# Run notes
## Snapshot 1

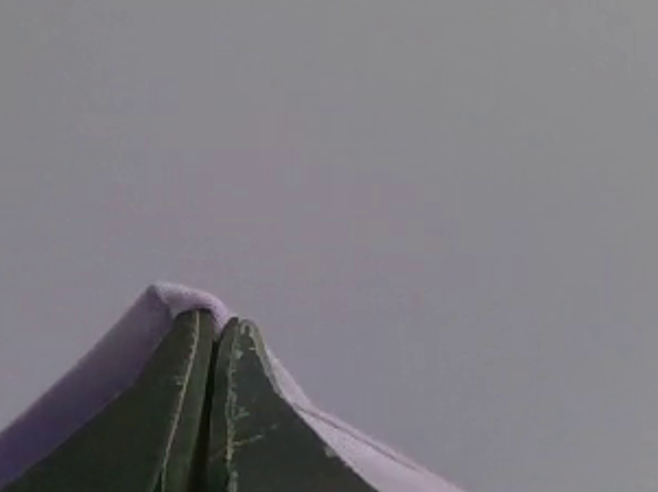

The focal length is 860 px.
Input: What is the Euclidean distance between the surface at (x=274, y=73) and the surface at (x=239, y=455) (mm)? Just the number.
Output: 261
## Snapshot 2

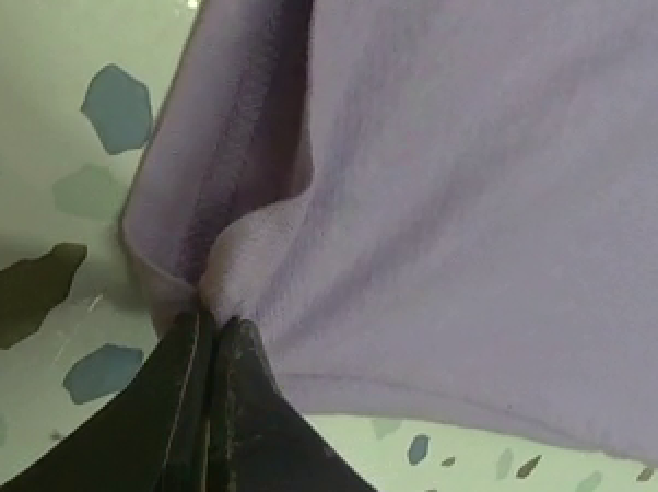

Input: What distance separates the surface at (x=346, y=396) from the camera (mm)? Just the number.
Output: 203
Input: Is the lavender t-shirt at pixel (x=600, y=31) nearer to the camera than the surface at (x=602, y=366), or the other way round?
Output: lavender t-shirt at pixel (x=600, y=31)
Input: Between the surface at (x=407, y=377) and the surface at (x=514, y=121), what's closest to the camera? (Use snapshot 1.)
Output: surface at (x=514, y=121)
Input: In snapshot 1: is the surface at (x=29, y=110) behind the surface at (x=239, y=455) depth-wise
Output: Yes.
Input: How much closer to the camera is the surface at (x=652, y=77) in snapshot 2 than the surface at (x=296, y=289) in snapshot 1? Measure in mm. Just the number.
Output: 196
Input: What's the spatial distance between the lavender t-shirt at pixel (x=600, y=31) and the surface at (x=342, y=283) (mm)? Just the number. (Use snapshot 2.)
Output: 87
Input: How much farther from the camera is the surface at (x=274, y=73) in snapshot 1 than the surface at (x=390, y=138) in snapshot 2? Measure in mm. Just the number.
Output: 154
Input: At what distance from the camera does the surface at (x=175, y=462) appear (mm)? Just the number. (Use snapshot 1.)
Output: 86
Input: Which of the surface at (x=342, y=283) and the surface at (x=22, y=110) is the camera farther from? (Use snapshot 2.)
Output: surface at (x=342, y=283)
